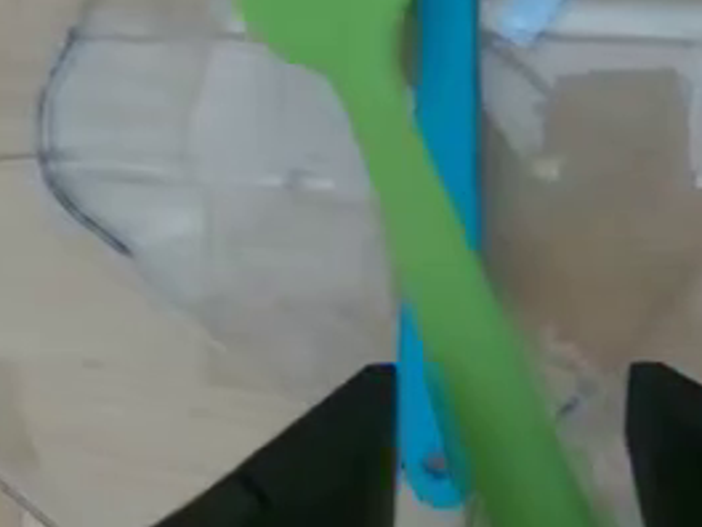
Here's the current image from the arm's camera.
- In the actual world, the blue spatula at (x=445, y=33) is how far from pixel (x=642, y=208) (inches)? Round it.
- 2 in
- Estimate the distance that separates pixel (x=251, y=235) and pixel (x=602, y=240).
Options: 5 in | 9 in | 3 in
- 3 in
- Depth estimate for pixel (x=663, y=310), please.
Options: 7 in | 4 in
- 7 in
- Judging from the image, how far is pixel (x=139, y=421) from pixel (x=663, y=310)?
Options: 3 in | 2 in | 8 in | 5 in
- 5 in
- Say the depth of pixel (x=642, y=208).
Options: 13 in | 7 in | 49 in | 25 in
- 7 in
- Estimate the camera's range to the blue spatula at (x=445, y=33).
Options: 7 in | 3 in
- 7 in
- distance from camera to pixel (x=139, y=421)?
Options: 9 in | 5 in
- 9 in
